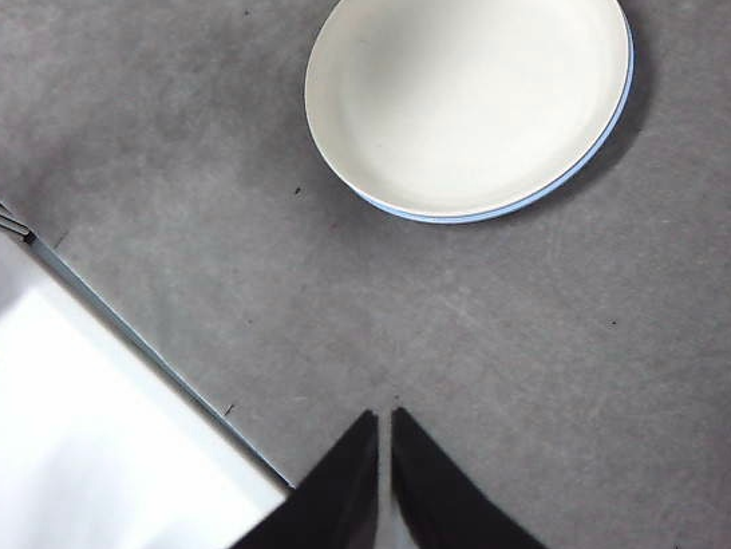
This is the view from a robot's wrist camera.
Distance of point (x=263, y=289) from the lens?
16 inches
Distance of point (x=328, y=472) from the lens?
4 inches
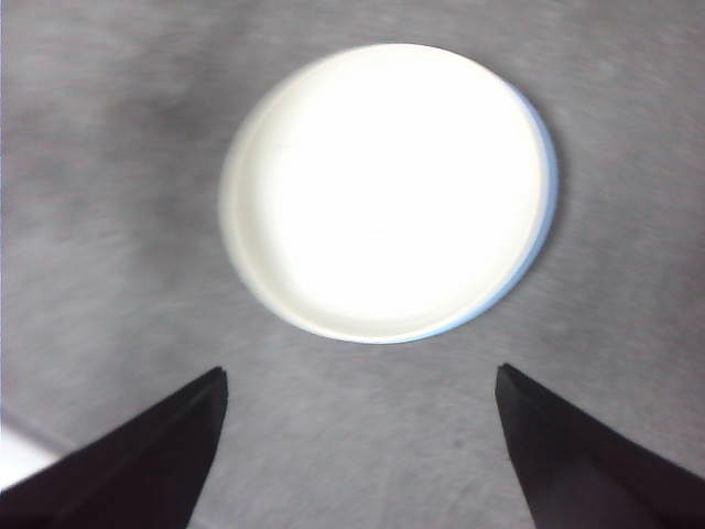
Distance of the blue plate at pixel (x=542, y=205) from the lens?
12 inches
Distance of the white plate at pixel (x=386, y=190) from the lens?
14 inches
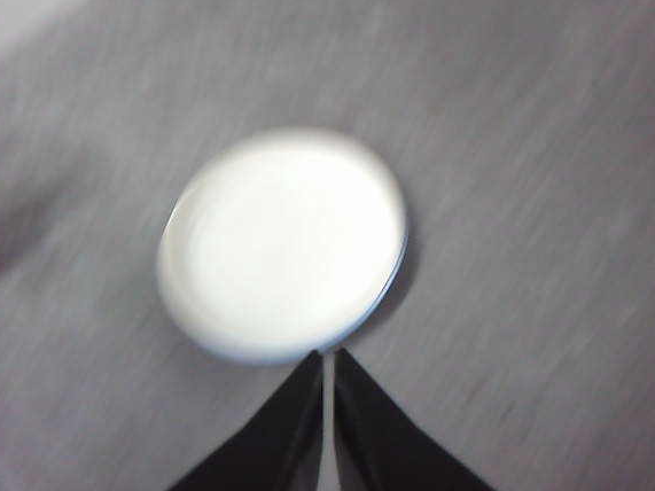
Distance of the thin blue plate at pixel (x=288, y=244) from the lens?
18 inches
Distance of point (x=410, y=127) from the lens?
21 inches
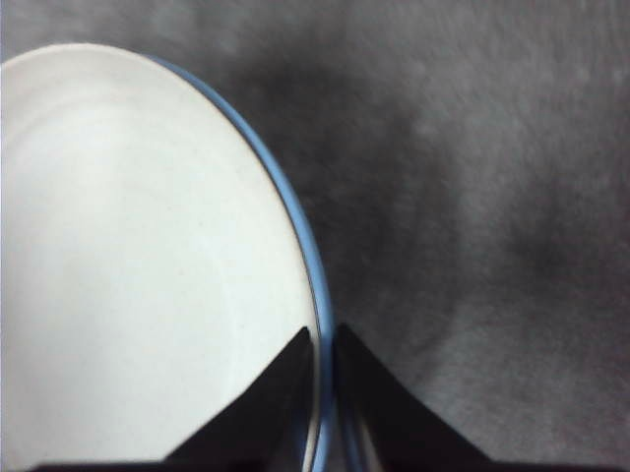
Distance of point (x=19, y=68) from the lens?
6 inches
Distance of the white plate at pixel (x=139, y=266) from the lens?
6 inches
